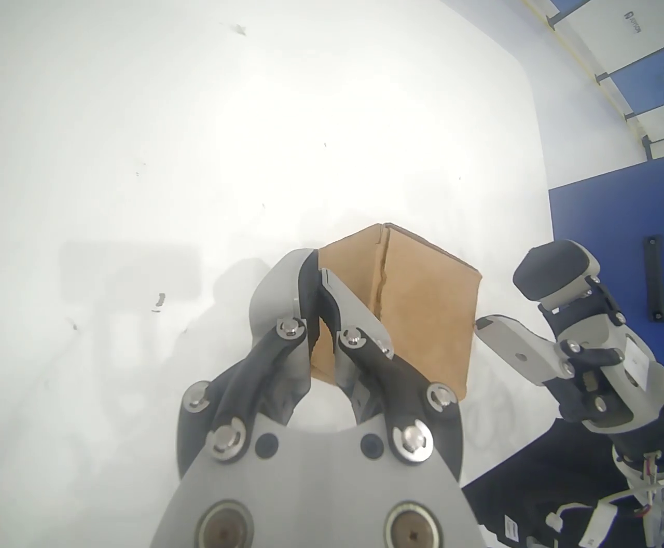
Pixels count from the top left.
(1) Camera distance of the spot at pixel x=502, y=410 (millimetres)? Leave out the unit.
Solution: 290
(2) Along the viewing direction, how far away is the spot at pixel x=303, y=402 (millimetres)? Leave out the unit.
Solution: 180
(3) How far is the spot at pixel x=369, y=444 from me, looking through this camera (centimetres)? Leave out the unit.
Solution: 6.0
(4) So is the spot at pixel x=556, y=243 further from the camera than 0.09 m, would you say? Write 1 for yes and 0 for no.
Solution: 1
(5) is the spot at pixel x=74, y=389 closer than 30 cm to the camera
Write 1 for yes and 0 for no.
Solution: 1
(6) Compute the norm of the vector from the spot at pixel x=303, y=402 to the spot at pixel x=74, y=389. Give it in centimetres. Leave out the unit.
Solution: 13.6
